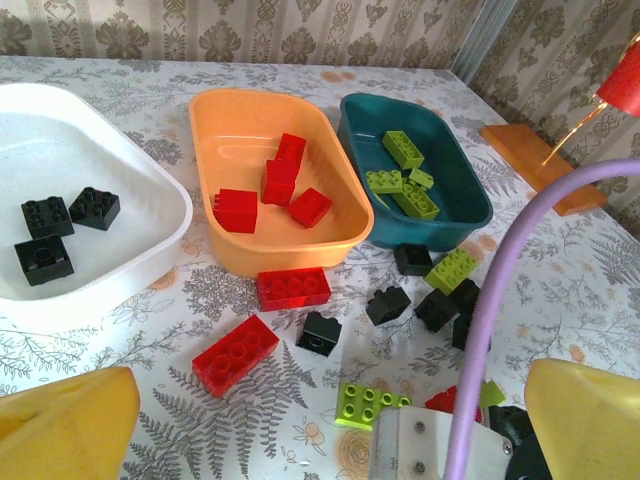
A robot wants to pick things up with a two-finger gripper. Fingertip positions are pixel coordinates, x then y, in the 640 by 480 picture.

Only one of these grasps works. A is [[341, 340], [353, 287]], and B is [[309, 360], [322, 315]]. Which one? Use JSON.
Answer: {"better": "B", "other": "finger_hits_object"}

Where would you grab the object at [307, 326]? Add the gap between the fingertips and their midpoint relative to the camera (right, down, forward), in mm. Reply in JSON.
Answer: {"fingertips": [[311, 367], [326, 311]], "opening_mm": 58, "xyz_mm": [-4, 88, 351]}

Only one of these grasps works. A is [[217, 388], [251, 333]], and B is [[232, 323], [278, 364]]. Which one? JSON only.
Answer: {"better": "B", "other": "too_narrow"}

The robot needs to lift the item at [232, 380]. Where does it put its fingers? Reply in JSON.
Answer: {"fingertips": [[214, 336], [257, 383]]}

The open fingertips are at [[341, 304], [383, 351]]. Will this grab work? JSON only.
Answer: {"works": false, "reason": "misses"}

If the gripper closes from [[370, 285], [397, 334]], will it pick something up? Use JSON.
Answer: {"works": true}

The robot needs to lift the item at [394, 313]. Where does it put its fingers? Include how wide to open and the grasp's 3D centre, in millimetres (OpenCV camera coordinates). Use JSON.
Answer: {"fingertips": [[371, 290], [395, 328]], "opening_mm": 46, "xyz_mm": [60, 68, 391]}

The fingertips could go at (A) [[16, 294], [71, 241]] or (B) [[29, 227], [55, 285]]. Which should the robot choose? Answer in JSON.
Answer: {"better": "A", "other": "blocked"}

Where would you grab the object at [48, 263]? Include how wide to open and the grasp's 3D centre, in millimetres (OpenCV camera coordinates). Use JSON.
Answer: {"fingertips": [[9, 278], [83, 255]], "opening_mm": 54, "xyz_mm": [-231, 22, 324]}

